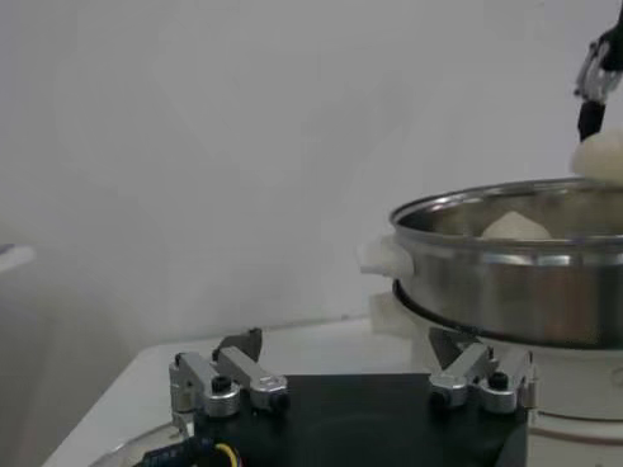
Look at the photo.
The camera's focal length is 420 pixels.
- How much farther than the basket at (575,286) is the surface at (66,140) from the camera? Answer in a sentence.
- The extra depth of the surface at (66,140) over the basket at (575,286) is 0.431 meters.
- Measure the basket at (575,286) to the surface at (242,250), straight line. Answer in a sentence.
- The basket at (575,286) and the surface at (242,250) are 0.534 meters apart.
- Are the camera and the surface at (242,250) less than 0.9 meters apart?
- Yes.
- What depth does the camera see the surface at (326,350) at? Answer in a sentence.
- The z-distance from the camera to the surface at (326,350) is 0.624 meters.
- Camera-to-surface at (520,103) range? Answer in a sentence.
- The camera's distance to the surface at (520,103) comes out to 0.645 meters.
